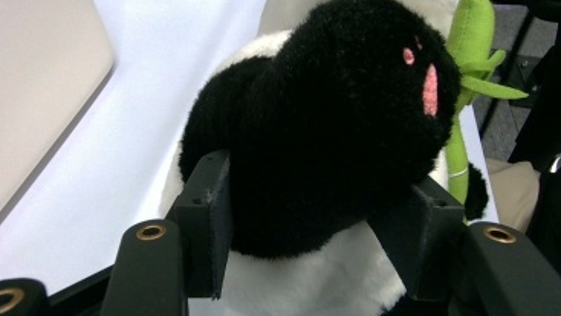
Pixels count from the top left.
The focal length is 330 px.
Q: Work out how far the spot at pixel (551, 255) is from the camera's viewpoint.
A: 30.3 cm.
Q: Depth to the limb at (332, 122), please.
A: 7.1 cm.
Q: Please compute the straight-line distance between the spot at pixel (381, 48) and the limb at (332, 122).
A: 1.8 cm.
